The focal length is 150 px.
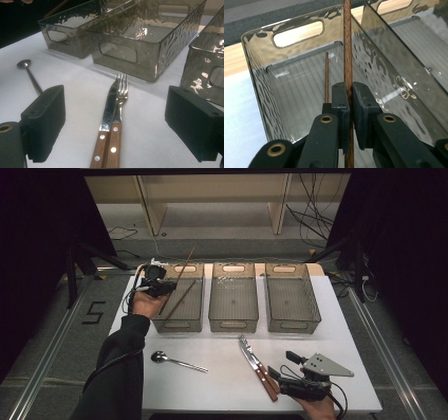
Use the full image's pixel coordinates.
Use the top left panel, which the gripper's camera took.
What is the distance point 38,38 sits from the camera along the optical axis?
50.4cm

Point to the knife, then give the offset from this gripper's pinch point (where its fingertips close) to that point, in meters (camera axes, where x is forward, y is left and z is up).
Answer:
(107, 112), offset (0.108, 0.008, -0.033)

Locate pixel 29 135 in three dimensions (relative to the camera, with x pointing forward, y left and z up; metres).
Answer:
(0.063, 0.035, -0.022)

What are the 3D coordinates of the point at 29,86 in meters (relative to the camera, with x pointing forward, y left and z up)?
(0.303, 0.171, -0.005)

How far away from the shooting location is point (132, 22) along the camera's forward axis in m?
0.438

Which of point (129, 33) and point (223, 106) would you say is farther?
point (129, 33)

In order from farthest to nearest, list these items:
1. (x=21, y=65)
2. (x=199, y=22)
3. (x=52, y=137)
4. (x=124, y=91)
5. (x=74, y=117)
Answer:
(x=199, y=22) → (x=21, y=65) → (x=124, y=91) → (x=74, y=117) → (x=52, y=137)

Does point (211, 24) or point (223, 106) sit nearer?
point (223, 106)

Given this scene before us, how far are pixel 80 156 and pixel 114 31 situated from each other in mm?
299

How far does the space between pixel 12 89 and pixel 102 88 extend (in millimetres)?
188

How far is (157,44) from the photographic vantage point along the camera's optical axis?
0.741 ft

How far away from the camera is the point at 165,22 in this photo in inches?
17.96

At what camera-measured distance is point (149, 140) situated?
19.4 centimetres

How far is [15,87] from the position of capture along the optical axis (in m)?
0.303

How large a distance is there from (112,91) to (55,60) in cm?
20.2

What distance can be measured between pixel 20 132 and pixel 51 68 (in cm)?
31.5

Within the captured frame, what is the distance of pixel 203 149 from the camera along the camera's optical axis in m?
0.072

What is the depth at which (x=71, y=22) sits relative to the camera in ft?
1.560
